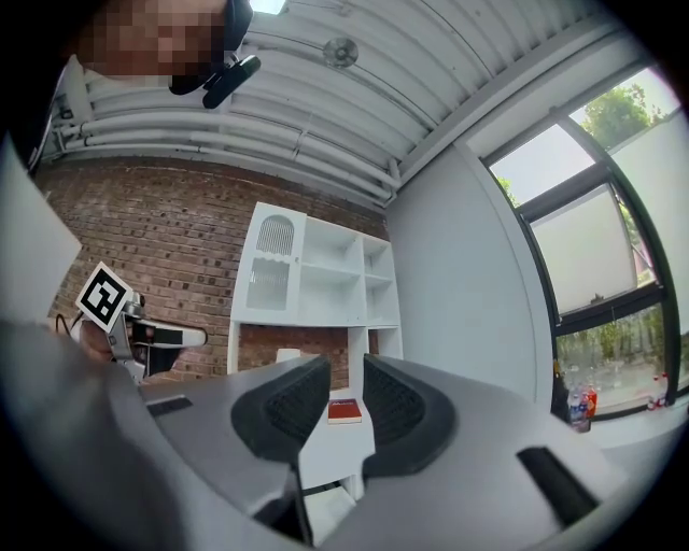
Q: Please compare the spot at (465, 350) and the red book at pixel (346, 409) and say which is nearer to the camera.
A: The red book at pixel (346, 409).
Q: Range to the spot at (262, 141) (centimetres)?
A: 101.2 cm.
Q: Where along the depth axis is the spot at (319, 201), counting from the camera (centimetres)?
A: 147.7 cm.
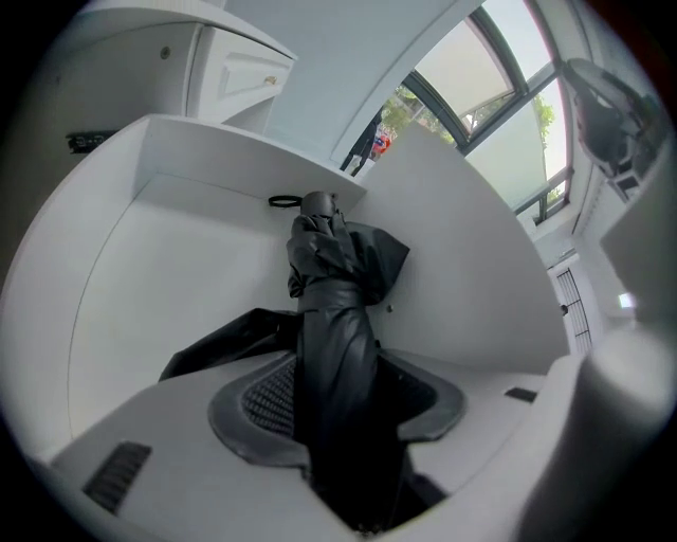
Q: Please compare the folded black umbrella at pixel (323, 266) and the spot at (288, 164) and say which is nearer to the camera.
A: The folded black umbrella at pixel (323, 266).
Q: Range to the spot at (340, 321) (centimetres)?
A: 9.9 cm.
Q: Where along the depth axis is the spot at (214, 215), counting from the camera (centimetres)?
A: 14.8 cm.
